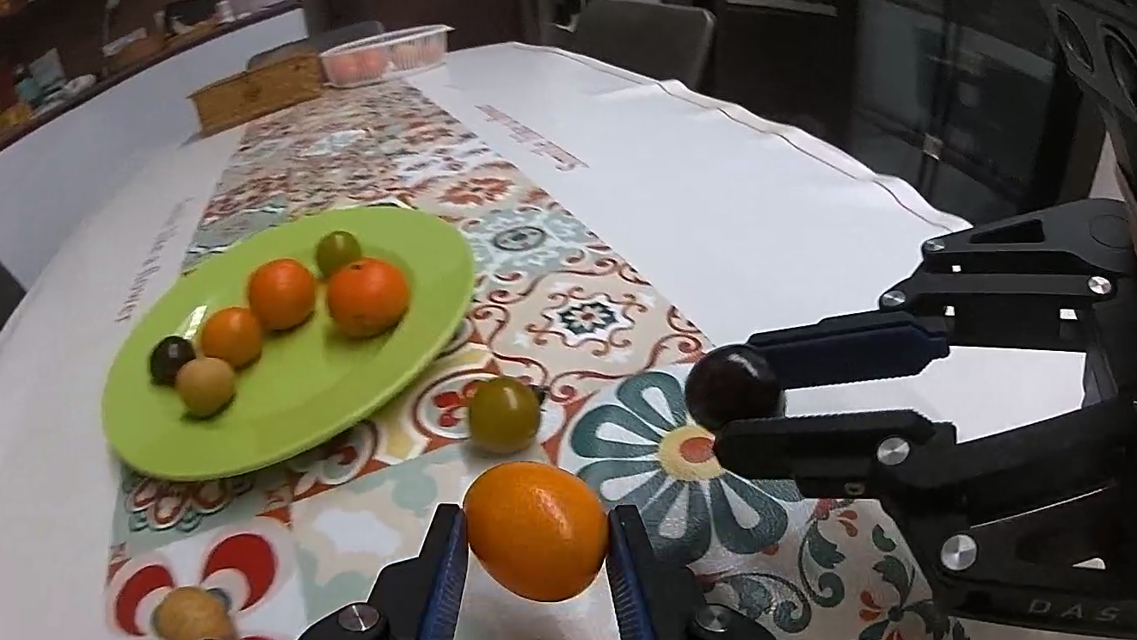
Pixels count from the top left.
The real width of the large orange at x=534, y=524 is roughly 1.4 in.
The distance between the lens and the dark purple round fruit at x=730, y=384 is 5.1 in.
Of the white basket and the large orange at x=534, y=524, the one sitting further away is the white basket.
